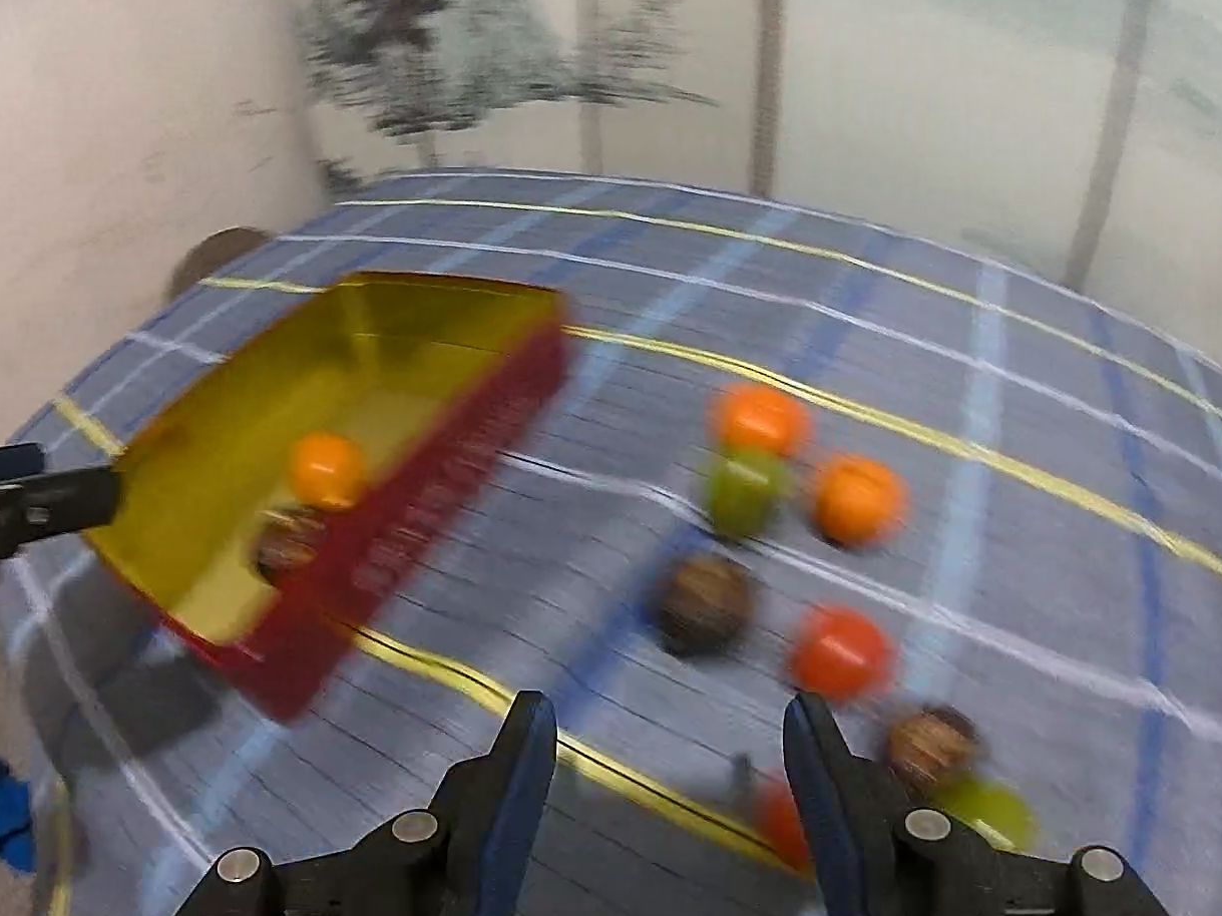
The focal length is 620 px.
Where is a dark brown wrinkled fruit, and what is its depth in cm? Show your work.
Location: (708, 594)
Edge pixels: (705, 552), (705, 655)
Span in the image = 655 - 552 = 103 px
Actual span ≈ 3.4 cm
Distance from the camera = focal length * actual span / span in the image = 620 * 3.4 / 103 = 20.5 cm
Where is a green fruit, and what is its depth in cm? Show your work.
Location: (747, 486)
Edge pixels: (747, 448), (747, 538)
Span in the image = 538 - 448 = 90 px
Actual span ≈ 3.4 cm
Distance from the camera = focal length * actual span / span in the image = 620 * 3.4 / 90 = 23.4 cm
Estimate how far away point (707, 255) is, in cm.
44.2
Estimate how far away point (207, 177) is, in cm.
112.4
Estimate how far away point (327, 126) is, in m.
1.27
